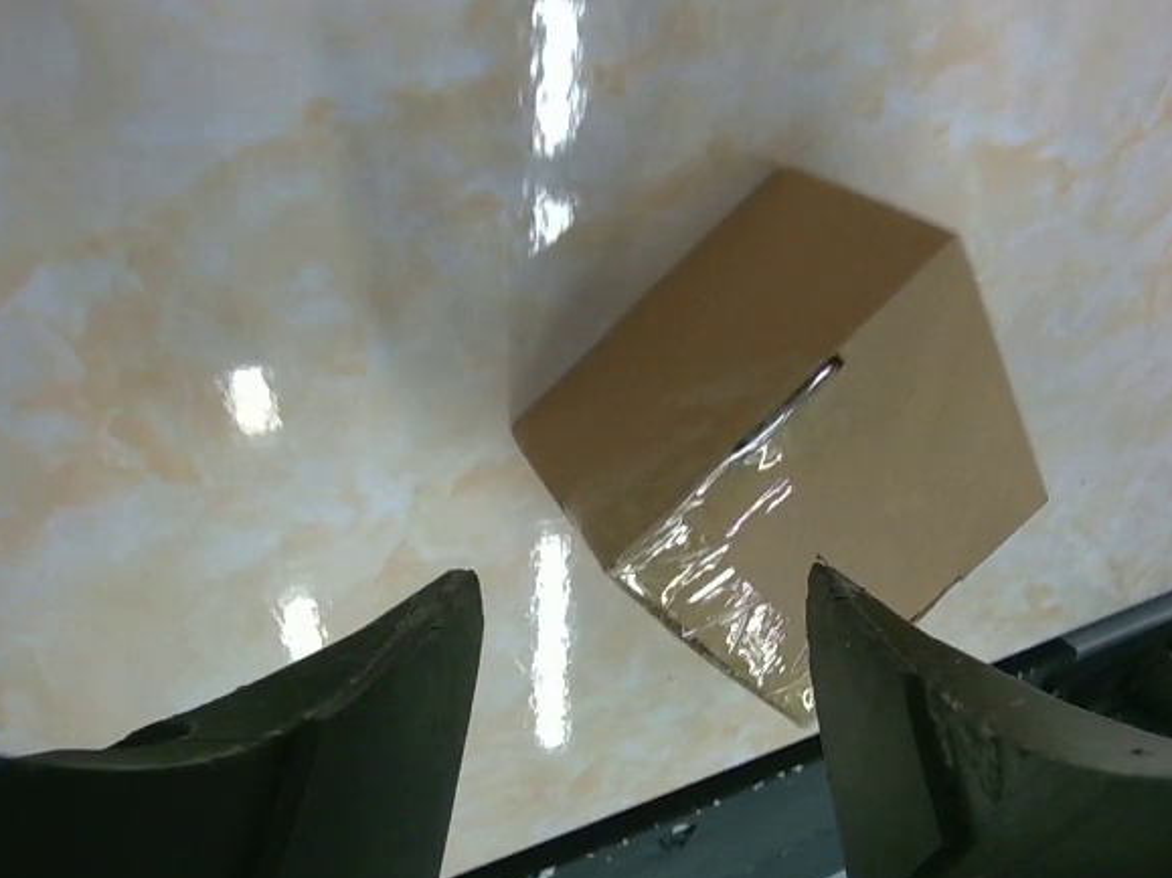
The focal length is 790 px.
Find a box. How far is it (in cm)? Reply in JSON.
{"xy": [798, 403], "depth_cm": 16.3}
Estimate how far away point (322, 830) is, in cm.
7.8
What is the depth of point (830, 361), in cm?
16.2
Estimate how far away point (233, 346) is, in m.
0.167
